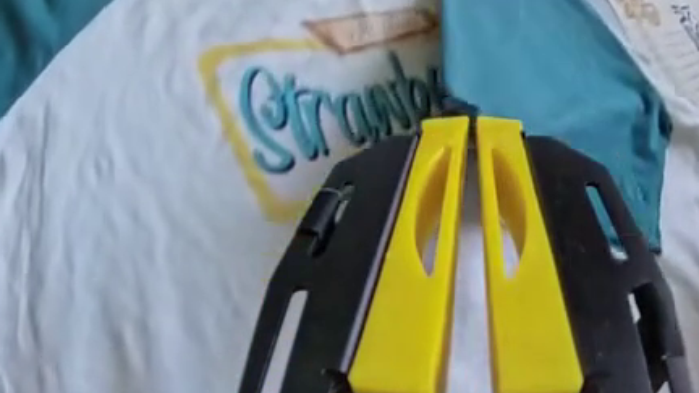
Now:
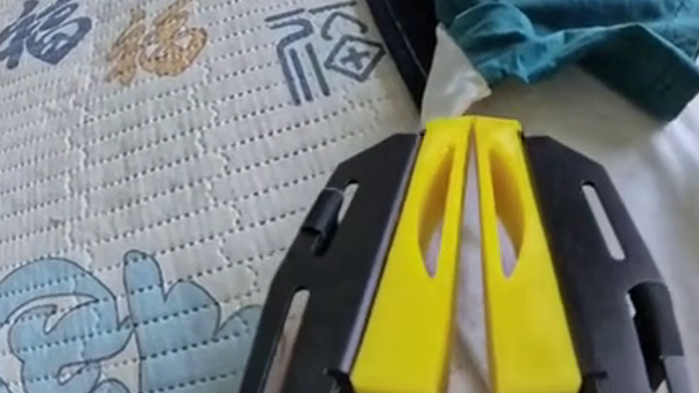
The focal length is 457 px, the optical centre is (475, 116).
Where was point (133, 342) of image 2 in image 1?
out of view
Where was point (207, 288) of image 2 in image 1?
out of view
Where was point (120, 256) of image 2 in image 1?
out of view
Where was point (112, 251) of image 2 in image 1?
out of view
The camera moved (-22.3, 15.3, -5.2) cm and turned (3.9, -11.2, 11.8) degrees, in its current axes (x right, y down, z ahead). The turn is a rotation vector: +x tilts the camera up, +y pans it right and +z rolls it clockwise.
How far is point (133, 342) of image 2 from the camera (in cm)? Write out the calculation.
In image 1: out of view, so can't triangulate
Depth ~ 16.7 cm
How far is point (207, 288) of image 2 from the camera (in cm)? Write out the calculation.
In image 1: out of view, so can't triangulate
Depth ~ 19.2 cm
